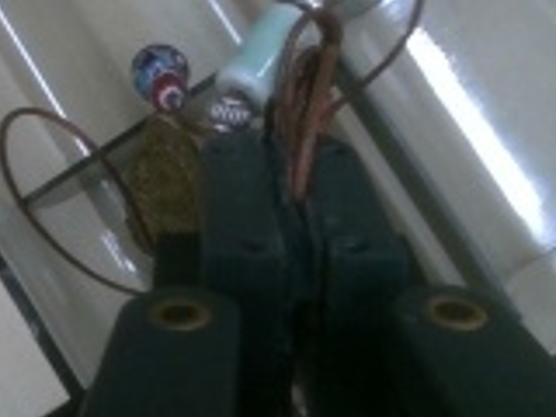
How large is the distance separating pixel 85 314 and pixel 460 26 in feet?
0.306

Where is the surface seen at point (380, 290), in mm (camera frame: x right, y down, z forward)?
(10, 8, 81)

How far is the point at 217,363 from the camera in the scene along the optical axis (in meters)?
0.066

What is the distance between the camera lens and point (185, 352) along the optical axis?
6.7 centimetres

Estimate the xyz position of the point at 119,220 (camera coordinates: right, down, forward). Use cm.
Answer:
(-3.1, 0.2, 14.7)

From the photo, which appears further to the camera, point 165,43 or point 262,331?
point 165,43

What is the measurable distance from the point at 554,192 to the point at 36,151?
0.102 meters

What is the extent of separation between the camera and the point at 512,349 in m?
0.070

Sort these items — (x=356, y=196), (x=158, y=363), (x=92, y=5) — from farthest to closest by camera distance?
(x=92, y=5) → (x=356, y=196) → (x=158, y=363)

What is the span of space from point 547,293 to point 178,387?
0.108 m

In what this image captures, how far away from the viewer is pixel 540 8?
15.0 centimetres

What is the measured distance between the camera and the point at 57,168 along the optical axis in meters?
0.148

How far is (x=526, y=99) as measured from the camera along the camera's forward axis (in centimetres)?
15.0

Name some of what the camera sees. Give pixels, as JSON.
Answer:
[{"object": "brown cord necklace", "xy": [311, 78]}]

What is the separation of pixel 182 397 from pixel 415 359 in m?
0.021

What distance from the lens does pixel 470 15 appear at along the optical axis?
149mm

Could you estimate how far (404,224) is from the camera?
0.151m

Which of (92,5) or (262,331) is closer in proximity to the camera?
(262,331)
